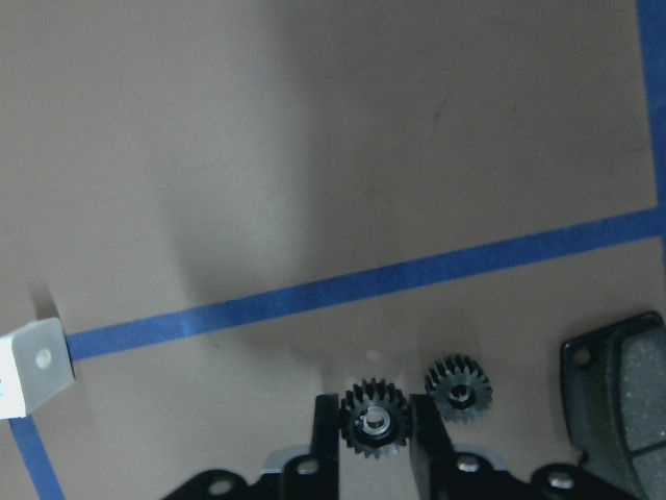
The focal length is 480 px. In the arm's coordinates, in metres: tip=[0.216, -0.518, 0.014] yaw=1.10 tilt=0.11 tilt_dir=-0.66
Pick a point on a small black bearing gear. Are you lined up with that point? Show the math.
Small black bearing gear: at (375, 429)
Going straight down, the gripper lands at: (373, 424)
Gap right in the image ≈ 0.000 m
Gap up in the image ≈ 0.006 m
Image right, in the arm's axes = (cos(yaw), sin(yaw)) = (cos(1.10), sin(1.10)) = (0.454, 0.891)
Image up, in the arm's axes = (-sin(yaw), cos(yaw)) = (-0.891, 0.454)
Move = gap right × image right + gap up × image up = 0.000 × (0.454, 0.891) + 0.006 × (-0.891, 0.454) = (-0.005, 0.003) m
New position = tip + move = (0.216, -0.518) + (-0.005, 0.003) = (0.211, -0.515) m
Length of the move = √((-0.005)² + 0.003²) = 0.006 m
Lined up (within 0.02 m)? 0.006 < 0.02, so yes
